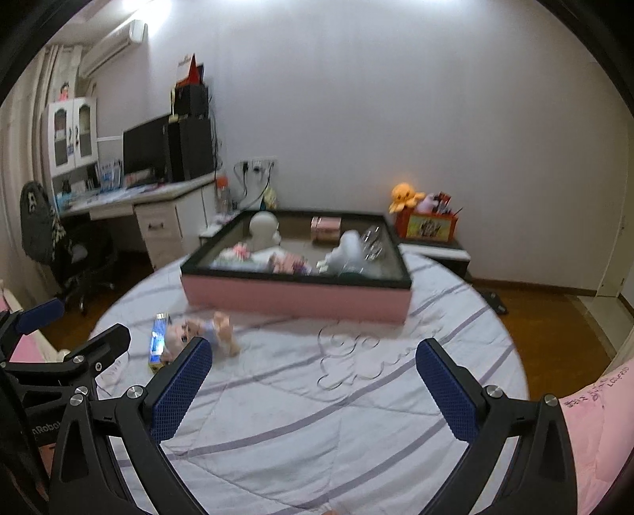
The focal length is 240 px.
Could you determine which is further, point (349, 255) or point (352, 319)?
point (349, 255)

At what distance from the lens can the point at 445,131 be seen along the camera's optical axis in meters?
1.057

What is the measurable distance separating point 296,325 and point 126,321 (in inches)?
8.88

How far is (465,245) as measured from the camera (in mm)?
1376

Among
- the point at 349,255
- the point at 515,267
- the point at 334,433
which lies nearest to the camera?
the point at 334,433

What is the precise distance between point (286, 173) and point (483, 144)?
121.6 cm

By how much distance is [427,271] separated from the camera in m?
0.355

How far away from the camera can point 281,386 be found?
194 millimetres

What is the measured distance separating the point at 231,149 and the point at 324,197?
0.648 m

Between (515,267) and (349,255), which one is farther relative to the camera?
(515,267)

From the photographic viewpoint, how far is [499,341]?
0.217m

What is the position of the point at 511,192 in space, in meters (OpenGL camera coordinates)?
(1.293, 0.511, -1.126)

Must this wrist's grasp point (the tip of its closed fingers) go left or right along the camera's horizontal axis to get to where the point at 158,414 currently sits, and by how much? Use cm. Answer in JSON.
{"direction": "left", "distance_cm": 5.0}

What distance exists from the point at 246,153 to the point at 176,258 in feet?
2.396

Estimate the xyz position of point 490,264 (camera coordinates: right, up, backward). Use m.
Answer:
(1.270, 0.051, -1.400)

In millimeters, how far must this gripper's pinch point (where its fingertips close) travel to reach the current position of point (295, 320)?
143

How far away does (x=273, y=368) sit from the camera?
21.1 cm

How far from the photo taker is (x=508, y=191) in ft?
3.705

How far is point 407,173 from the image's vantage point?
1231 mm

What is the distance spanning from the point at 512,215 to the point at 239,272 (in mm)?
1742

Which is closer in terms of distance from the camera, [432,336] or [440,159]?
[432,336]

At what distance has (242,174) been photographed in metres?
1.359

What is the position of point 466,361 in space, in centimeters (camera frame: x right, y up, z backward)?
(15.7, -9.2, -20.1)

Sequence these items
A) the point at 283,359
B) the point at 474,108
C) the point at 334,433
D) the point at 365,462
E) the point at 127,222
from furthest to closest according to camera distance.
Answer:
the point at 127,222 → the point at 474,108 → the point at 283,359 → the point at 334,433 → the point at 365,462

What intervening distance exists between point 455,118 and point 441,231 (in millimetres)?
681

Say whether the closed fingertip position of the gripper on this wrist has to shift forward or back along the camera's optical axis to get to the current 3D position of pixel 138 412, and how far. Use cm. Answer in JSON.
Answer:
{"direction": "back", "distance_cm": 7.9}

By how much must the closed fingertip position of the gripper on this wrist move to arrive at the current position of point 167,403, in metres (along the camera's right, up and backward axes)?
(-0.050, -0.008, 0.066)
